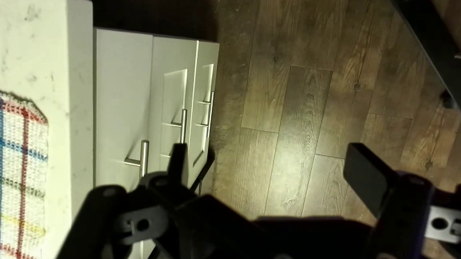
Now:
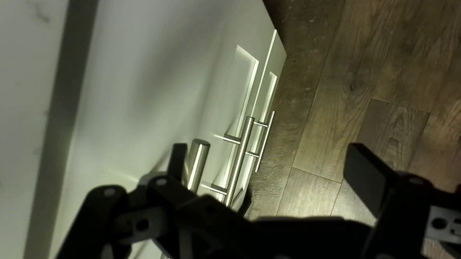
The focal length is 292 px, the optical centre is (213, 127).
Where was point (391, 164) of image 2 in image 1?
[311, 113]
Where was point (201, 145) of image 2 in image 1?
[151, 137]
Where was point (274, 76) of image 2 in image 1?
[211, 64]
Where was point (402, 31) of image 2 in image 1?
[305, 10]
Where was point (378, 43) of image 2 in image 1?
[289, 22]
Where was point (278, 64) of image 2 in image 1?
[211, 56]
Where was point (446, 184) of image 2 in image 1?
[349, 120]
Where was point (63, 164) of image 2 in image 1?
[96, 162]
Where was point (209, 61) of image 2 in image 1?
[146, 95]
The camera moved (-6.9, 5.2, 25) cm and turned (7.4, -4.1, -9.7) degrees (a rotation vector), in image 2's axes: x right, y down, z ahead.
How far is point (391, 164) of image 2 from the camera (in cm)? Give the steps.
Same point in image 1: (311, 113)
Lens distortion: small
Corrected for the turn = (311, 113) rotated by (-7.4, 4.1, 9.7) degrees = (333, 170)
Shift in x = 333 - 391 = -58 px
Pixels from centre = 333 - 213 = 120 px
Depth = (focal length · move right - pixels from centre · move ahead) / shift = (292 · (-6.9) - 120 · 25) / (-58) = (-2014.8 - 3000) / (-58) = -5014.8 / (-58) = 86.5 cm
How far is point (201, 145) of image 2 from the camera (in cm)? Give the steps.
Same point in image 1: (151, 137)
Lens distortion: small
Corrected for the turn = (151, 137) rotated by (-7.4, 4.1, 9.7) degrees = (168, 166)
Shift in x = 168 - 201 = -33 px
Pixels from centre = 168 - 213 = -45 px
Depth = (focal length · move right - pixels from centre · move ahead) / shift = (292 · (-6.9) - (-45) · 25) / (-33) = (-2014.8 - (-1125)) / (-33) = -889.8 / (-33) = 27.0 cm
